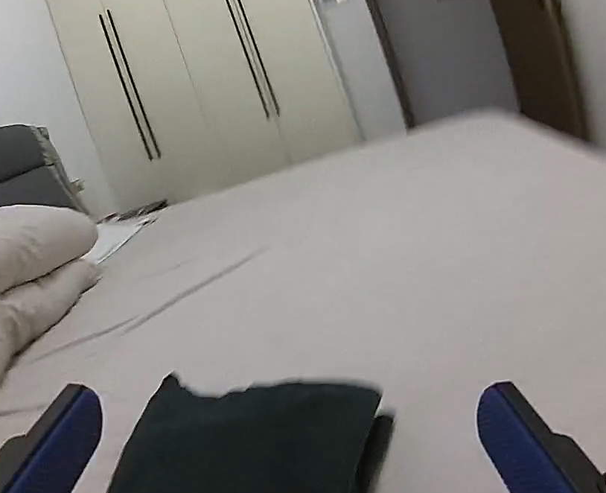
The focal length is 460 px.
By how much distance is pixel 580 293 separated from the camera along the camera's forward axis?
432 mm

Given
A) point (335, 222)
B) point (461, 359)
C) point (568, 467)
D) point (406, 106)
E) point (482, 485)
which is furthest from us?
point (406, 106)

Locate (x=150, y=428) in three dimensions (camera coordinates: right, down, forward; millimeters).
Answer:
(-160, 192, 440)

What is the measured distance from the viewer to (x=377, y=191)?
1110mm

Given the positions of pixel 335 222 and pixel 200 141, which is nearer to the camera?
pixel 335 222

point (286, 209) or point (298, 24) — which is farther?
point (298, 24)

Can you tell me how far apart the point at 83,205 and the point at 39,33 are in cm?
119.7

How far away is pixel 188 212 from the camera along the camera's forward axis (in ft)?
5.590

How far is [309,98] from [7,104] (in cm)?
173.6

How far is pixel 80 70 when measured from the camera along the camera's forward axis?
2.577 metres

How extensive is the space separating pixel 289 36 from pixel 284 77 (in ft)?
0.802

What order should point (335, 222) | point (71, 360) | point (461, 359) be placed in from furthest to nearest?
point (335, 222)
point (71, 360)
point (461, 359)

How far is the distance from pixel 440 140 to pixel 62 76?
93.41 inches

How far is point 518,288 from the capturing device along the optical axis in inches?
19.66

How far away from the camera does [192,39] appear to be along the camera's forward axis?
2.507 metres

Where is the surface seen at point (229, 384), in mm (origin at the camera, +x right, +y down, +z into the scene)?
(-89, 168, 538)

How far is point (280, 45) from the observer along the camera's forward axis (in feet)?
8.206

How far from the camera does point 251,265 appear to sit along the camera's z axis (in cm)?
90.0

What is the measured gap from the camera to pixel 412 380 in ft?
1.398

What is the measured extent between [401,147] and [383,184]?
1.460ft

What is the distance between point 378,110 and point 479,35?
1362 mm

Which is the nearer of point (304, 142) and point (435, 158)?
point (435, 158)

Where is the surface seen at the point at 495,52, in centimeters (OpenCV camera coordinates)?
(166.9, -166.9, 347.5)
